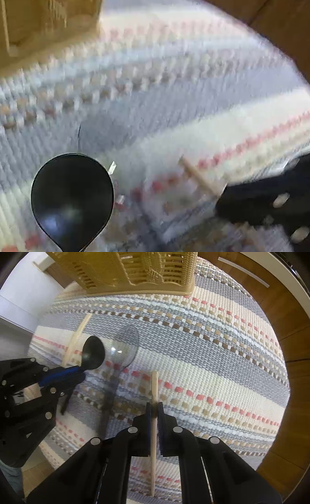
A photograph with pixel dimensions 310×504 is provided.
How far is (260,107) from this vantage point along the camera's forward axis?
10.28 inches

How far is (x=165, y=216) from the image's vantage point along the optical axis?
0.544ft

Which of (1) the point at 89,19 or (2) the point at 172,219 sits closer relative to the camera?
(2) the point at 172,219

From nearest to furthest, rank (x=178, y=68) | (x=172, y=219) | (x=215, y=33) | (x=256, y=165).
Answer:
1. (x=172, y=219)
2. (x=256, y=165)
3. (x=178, y=68)
4. (x=215, y=33)

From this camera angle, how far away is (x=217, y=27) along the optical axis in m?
0.311

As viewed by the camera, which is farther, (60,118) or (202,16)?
(202,16)

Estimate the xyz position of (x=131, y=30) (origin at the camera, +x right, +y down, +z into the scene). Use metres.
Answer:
(-0.017, -0.090, 0.251)

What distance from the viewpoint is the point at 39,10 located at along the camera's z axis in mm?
154

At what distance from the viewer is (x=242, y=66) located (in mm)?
287

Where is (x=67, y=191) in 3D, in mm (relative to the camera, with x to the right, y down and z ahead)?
(-39, 29, 117)

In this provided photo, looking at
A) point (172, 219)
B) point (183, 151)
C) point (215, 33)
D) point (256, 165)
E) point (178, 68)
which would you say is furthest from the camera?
point (215, 33)

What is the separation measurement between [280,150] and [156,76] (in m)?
0.128

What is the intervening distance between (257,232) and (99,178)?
132 mm

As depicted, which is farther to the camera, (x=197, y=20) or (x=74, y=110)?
(x=197, y=20)

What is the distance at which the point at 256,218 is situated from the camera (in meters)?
0.153

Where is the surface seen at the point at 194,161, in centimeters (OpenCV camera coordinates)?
(2.8, 2.3, 19.5)

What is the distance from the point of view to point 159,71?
0.232 meters

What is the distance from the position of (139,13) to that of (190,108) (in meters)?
0.119

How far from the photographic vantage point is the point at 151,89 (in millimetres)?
217

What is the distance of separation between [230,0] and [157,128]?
1.825 feet

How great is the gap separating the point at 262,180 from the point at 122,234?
92 mm

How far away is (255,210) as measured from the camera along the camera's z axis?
0.155 metres

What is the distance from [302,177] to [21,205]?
0.167m
